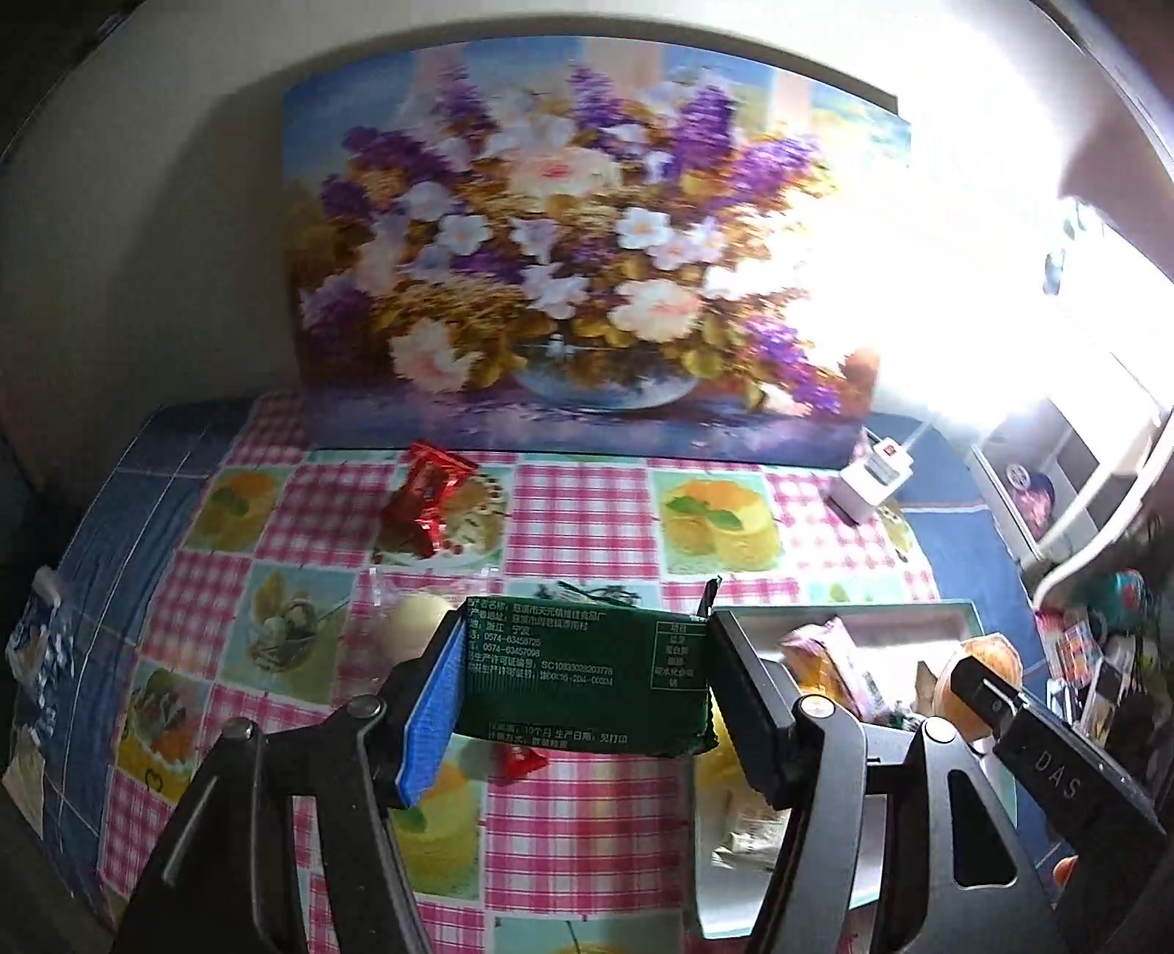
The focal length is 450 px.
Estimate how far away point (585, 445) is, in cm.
43.6
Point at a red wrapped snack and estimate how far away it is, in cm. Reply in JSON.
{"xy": [426, 496], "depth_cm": 34.4}
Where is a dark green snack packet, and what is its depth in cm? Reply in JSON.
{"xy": [584, 679], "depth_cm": 10.8}
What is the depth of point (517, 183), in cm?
29.5
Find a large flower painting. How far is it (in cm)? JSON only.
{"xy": [573, 279], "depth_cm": 34.5}
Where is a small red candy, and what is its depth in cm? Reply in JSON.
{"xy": [523, 760], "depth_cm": 25.1}
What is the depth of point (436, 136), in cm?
26.5
